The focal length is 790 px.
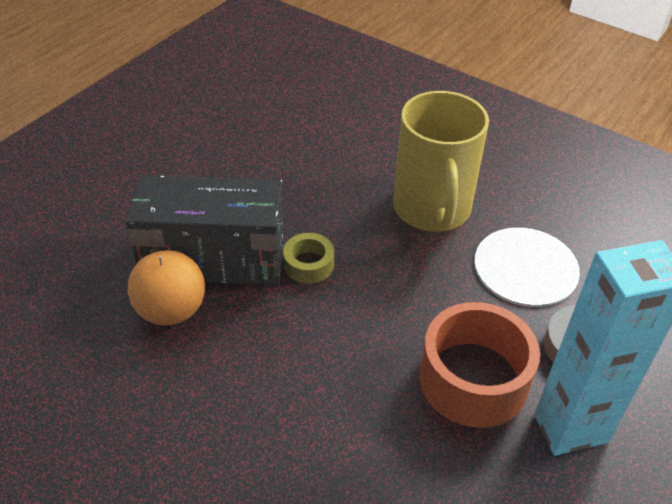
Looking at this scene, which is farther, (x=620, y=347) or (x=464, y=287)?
(x=464, y=287)

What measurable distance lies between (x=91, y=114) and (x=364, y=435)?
0.52 m

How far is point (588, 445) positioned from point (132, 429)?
365 mm

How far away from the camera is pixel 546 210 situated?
0.82 m

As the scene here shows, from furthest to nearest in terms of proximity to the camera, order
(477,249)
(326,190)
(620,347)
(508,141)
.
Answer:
(508,141) → (326,190) → (477,249) → (620,347)

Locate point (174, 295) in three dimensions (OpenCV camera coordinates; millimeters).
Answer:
(-137, 37, 666)

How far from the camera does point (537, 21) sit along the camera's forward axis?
8.782 ft

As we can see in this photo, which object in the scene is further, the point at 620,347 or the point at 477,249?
the point at 477,249

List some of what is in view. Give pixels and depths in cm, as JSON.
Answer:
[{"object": "coaster", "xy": [526, 267], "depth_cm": 75.7}, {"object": "box", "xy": [610, 343], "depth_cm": 51.7}]

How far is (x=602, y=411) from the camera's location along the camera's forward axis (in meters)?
0.59

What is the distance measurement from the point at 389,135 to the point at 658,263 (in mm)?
446

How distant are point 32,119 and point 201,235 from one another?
176.9 centimetres

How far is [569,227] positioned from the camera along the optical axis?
2.628 feet

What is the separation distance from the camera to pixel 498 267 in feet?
2.48

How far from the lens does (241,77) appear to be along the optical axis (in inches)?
38.16

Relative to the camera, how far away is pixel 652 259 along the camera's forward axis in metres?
0.50

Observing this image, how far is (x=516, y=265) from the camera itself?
758 mm

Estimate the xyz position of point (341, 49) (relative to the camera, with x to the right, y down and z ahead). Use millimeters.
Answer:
(7, -261, 1016)
